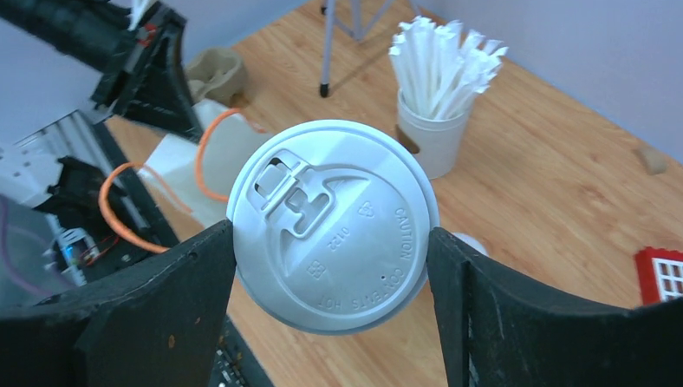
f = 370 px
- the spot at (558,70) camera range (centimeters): 67.2
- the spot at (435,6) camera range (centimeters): 81.2
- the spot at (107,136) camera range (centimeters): 74.7
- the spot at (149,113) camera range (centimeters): 35.8
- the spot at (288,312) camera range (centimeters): 14.2
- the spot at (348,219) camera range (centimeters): 14.2
